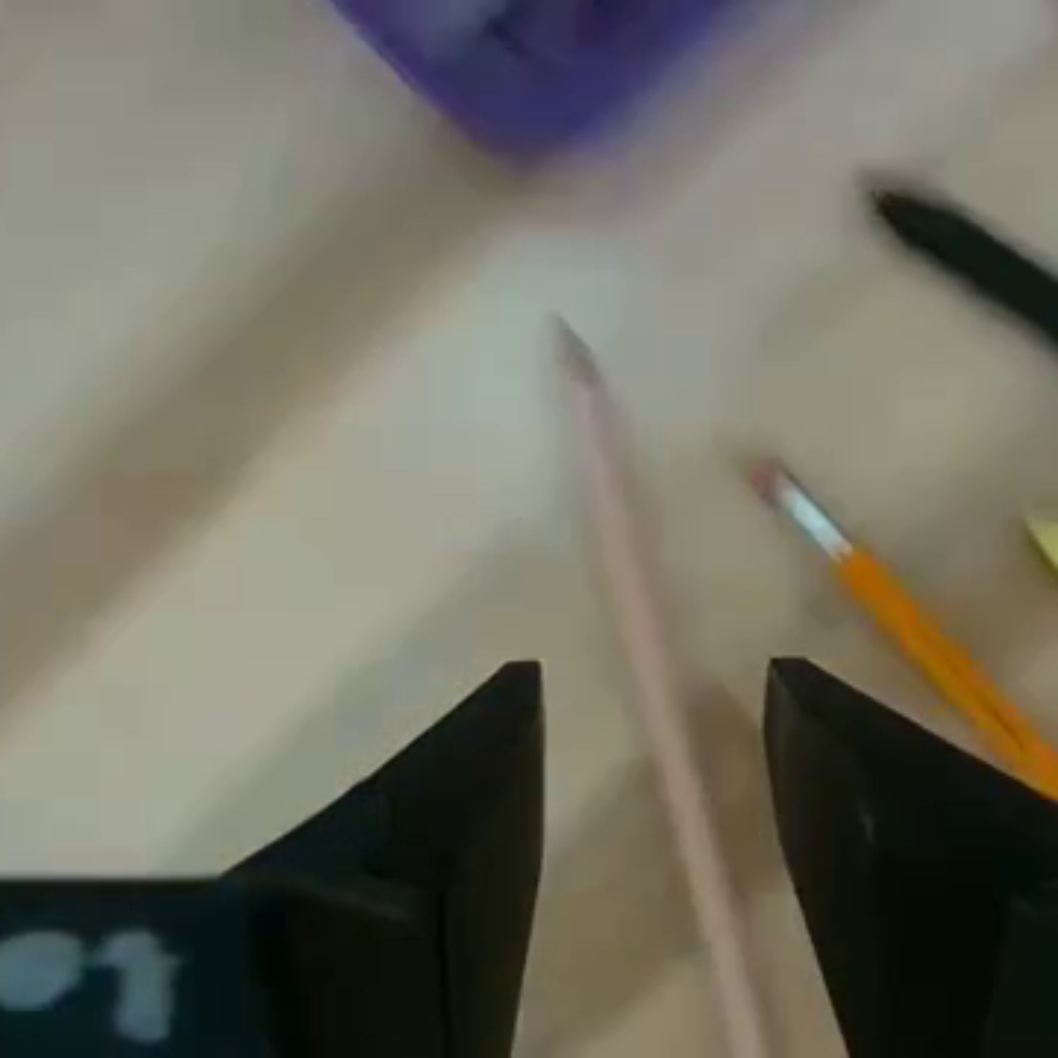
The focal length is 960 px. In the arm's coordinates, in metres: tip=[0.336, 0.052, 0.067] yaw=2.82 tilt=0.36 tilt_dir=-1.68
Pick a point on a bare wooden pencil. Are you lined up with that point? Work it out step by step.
Bare wooden pencil: at (601, 436)
Going straight down, the gripper lands at: (660, 635)
Offset right in the image ≈ -0.012 m
Offset up in the image ≈ 0.038 m
Image right, in the arm's axes = (cos(yaw), sin(yaw)) = (cos(2.82), sin(2.82)) = (-0.949, 0.316)
Image up, in the arm's axes = (-sin(yaw), cos(yaw)) = (-0.316, -0.949)
Move = offset right * image right + offset up * image up = -0.012 * (-0.949, 0.316) + 0.038 * (-0.316, -0.949) = (-0.001, -0.040) m
New position = tip + move = (0.336, 0.052) + (-0.001, -0.040) = (0.335, 0.012) m
Length of the move = sqrt((-0.001)^2 + (-0.040)^2) = 0.040 m
Lined up (within 0.02 m)? 0.040 >= 0.02, so no
